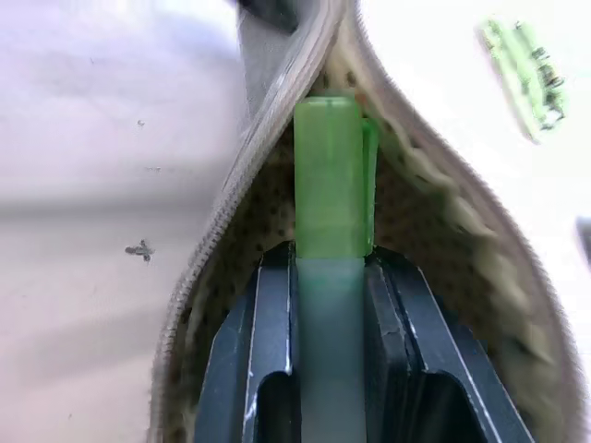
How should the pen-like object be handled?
Grip it gently by the sides of its body and lift it straight out so the cap doesn't catch on the fabric.
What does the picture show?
Dark gripper fingers around a green-capped, pen-like object in the opening of a fabric pouch with a spotted lining.
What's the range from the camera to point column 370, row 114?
0.08 metres
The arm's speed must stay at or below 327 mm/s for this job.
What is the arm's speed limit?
327 mm/s
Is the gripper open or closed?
It is partly open, with its fingers on either side of a slim object.
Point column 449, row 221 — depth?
0.08 metres
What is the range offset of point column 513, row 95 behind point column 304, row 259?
0.27 metres
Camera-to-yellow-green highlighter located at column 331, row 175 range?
0.08 metres
